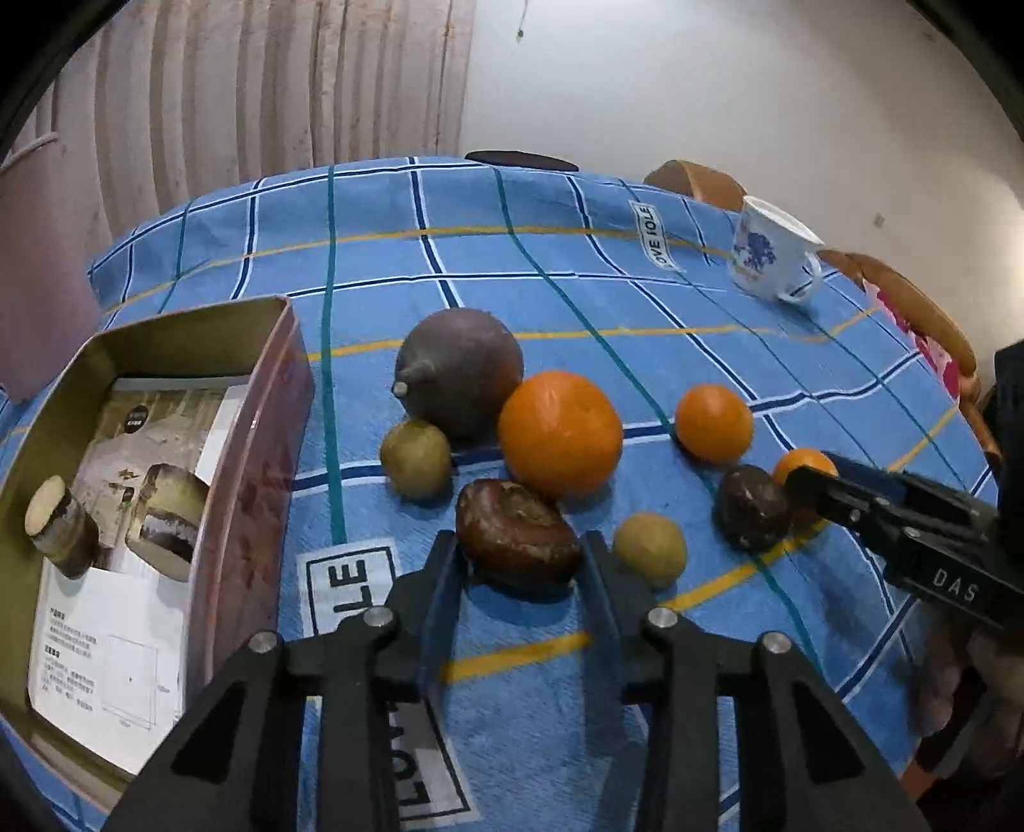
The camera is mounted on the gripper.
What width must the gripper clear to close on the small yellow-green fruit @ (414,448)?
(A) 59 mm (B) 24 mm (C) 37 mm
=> B
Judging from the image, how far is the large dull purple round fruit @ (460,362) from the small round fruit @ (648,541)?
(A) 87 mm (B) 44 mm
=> A
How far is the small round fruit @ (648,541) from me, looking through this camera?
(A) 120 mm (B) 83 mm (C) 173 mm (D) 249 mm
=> A
